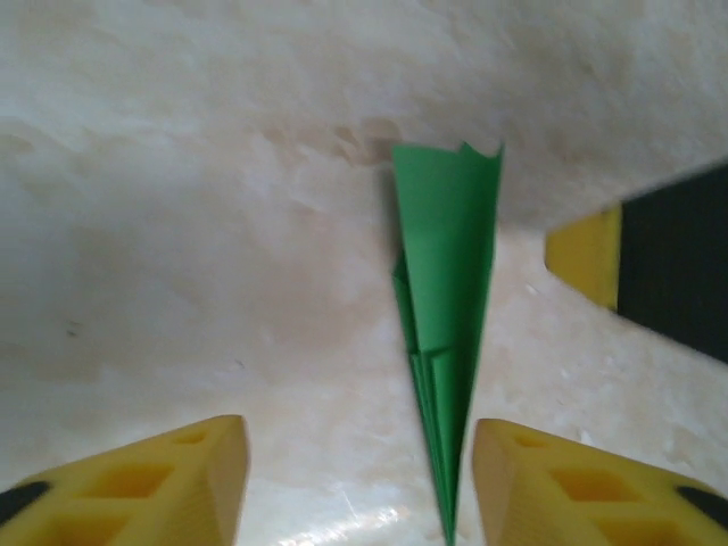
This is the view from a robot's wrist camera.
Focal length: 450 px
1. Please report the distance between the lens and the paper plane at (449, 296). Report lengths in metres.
0.227 metres, roughly.
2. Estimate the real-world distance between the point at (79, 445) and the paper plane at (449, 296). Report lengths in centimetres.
Around 16.8 centimetres, point to point.
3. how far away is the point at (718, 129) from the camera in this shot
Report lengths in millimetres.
The depth is 435 millimetres.
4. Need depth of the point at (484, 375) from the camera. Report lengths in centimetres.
Approximately 23.8 centimetres.
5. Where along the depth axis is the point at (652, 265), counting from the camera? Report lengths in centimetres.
I'd say 12.8 centimetres.
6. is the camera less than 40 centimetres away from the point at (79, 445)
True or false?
true
